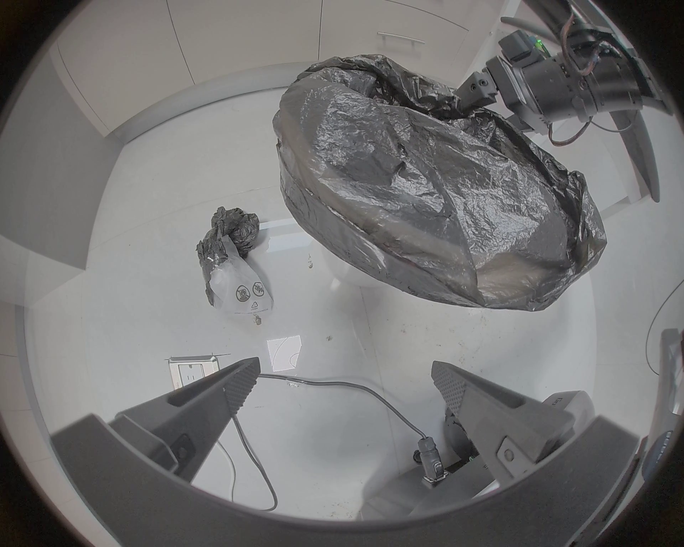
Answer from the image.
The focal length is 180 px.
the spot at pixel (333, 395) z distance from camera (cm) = 28.2
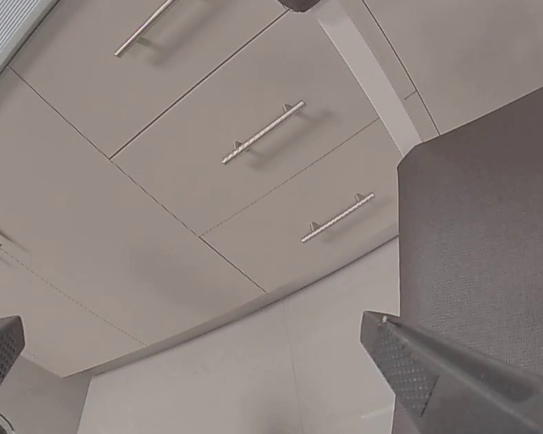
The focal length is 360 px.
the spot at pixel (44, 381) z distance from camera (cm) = 96.8
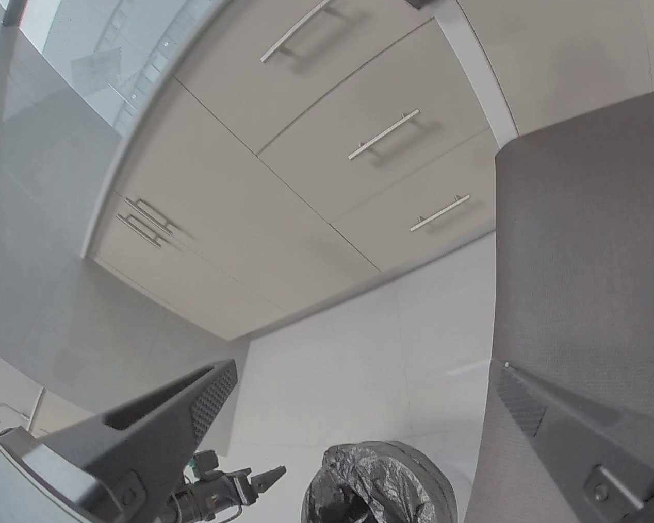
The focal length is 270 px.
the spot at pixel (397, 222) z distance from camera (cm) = 59.6
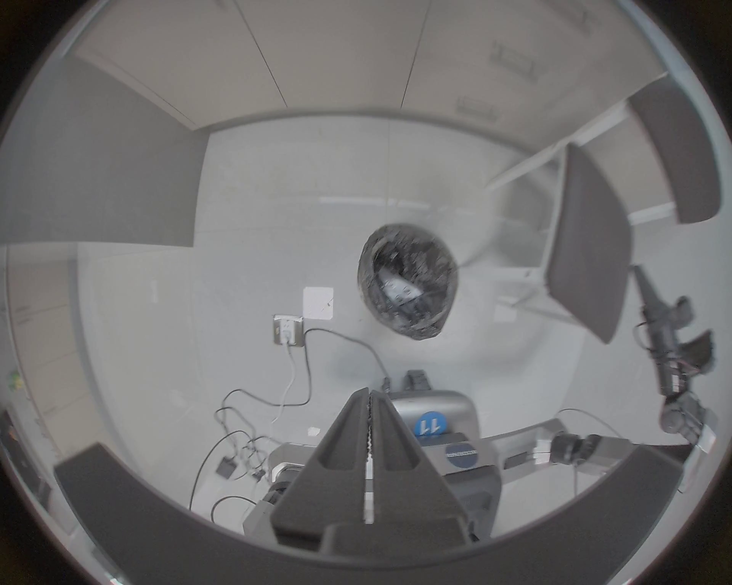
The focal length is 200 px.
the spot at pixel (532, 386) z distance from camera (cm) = 78.9
